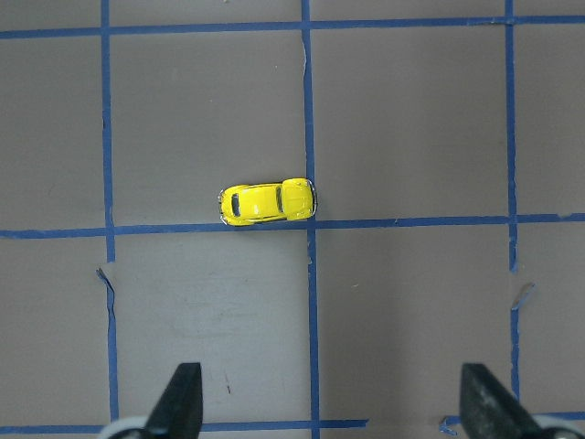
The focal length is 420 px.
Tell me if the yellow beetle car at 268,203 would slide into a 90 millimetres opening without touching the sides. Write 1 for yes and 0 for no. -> 1
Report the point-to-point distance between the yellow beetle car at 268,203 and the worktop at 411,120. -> I get 201 millimetres.
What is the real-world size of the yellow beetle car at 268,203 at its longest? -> I'd say 112 millimetres.
